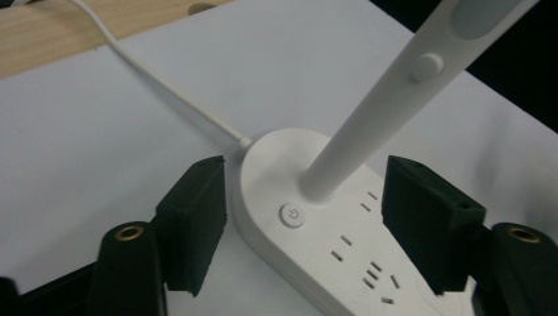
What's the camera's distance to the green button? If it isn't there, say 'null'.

null

